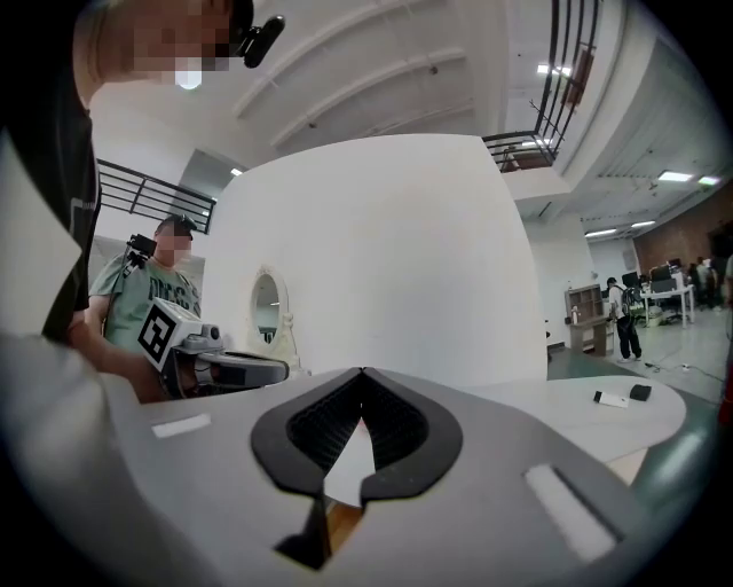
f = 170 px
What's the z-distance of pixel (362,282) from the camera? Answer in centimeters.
~93.5 cm.

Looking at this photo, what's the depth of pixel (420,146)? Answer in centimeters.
~86.1 cm.

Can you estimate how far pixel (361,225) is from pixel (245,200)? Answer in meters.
~1.944 m.

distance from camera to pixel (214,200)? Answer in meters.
~2.796 m.

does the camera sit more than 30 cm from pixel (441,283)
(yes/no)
Yes.

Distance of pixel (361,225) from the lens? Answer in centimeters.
~98.3 cm.

